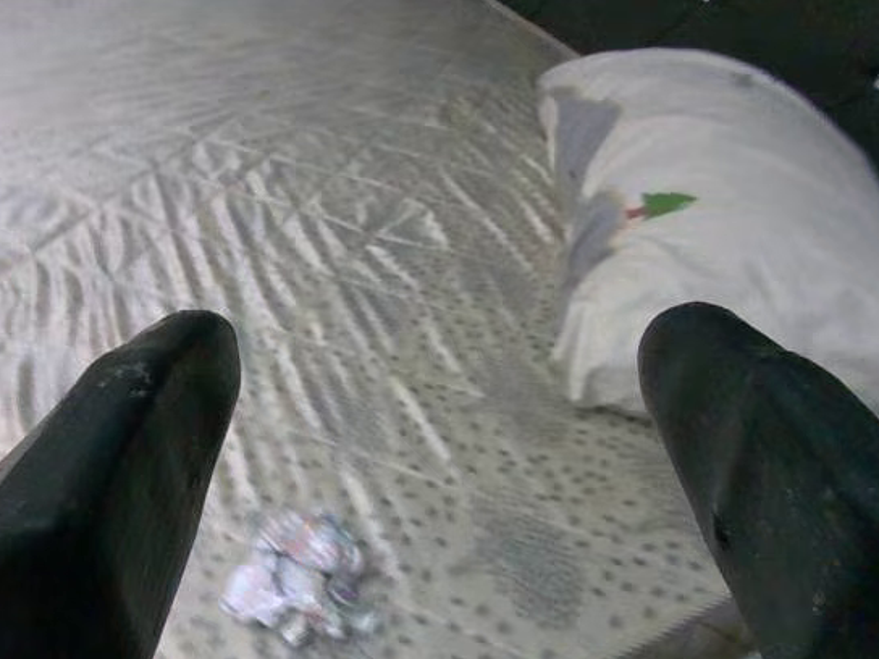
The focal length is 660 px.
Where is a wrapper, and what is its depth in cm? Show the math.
Pixel: (294, 595)
Opposite edges: (223, 594), (364, 564)
Apparent span = √((364 − 223)² + (594 − 564)²) = 144 px
Physical span ≈ 9.1 cm
Distance = focal length × physical span / apparent span = 660 × 9.1 / 144 = 41.7 cm
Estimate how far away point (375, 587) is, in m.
0.436
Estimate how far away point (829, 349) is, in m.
0.488
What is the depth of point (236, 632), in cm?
40.7
